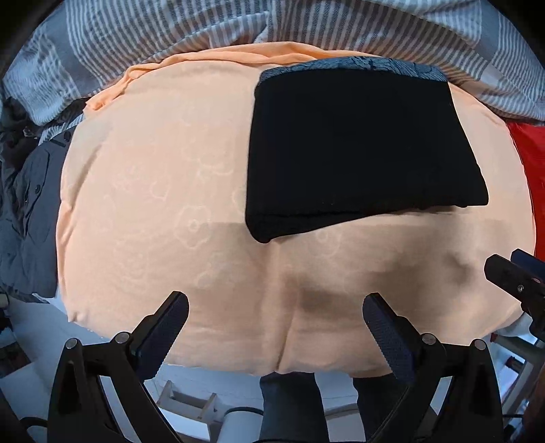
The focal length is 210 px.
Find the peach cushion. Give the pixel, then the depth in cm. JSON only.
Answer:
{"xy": [153, 204], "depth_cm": 23.4}

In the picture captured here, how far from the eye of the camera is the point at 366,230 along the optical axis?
0.239 m

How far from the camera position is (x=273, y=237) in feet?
0.775

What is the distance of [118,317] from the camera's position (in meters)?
0.231

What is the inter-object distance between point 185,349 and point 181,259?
128mm

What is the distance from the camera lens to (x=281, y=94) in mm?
205

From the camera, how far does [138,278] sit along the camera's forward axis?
9.01 inches

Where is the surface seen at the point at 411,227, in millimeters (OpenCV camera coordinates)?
(186, -5, 237)

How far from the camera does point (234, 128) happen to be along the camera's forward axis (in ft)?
0.801

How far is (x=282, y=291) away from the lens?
0.245 meters

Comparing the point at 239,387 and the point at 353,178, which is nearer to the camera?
the point at 353,178

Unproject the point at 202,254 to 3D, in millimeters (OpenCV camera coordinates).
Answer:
(-83, 27, 232)

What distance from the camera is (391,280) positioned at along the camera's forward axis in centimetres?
24.3

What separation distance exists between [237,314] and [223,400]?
2.838 ft

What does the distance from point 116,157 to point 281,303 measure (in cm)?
32.6

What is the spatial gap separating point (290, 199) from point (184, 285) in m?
0.160
